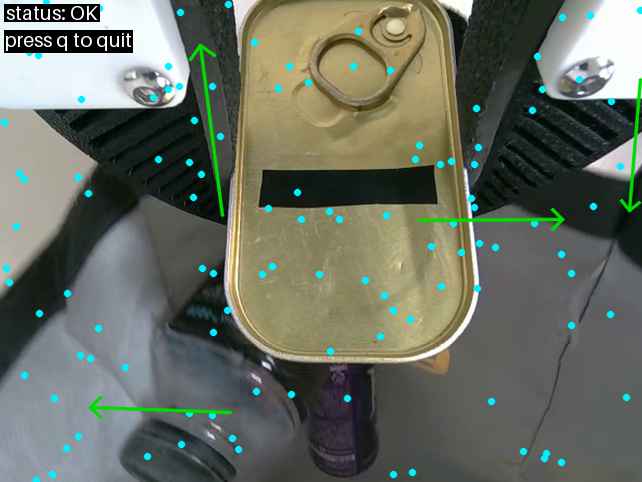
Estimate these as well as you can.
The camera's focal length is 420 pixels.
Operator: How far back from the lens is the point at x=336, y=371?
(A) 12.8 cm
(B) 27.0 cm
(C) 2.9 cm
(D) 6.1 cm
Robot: B
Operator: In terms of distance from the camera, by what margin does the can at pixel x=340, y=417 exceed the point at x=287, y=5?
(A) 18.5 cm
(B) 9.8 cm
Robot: A
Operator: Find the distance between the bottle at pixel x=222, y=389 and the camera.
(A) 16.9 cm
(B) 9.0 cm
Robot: A
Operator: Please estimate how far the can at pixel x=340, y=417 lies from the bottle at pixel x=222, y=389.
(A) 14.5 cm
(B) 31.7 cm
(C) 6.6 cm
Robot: A
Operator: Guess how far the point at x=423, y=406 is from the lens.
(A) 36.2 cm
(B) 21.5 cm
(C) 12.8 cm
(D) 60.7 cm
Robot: A
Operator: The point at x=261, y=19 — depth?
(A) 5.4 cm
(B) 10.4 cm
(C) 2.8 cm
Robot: B
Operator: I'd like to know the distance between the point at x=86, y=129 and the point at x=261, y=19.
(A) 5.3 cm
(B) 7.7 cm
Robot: A
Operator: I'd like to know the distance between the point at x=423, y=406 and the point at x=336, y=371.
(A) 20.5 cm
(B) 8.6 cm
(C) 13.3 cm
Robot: C
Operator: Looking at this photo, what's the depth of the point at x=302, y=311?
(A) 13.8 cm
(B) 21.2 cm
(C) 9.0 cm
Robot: C
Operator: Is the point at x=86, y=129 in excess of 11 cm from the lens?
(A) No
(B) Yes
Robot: A
